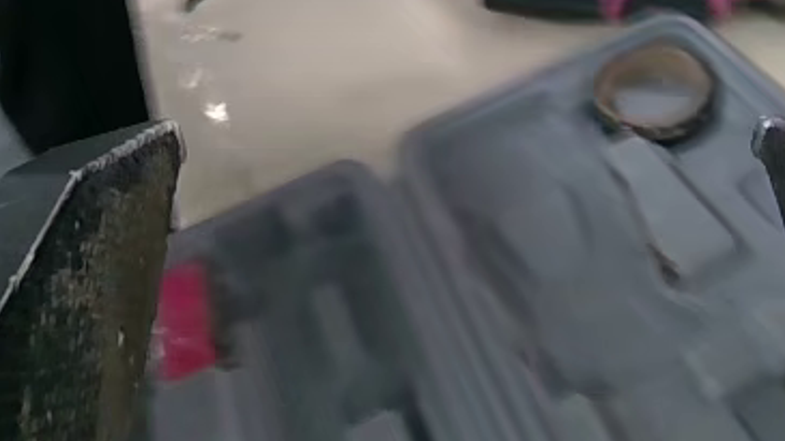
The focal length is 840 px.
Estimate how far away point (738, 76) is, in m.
0.281
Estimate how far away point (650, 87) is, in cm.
29.0
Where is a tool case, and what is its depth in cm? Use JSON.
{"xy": [512, 377], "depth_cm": 22.1}
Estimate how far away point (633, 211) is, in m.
0.256
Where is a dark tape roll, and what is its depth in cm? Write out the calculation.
Location: (661, 63)
Opposite edges: (598, 74), (712, 107)
Size in pixels = √((712 − 598)² + (107 − 74)²) = 119 px
True size ≈ 4.0 cm
Depth = focal length × true size ÷ size in pixels = 840 × 4.0 ÷ 119 = 28.2 cm
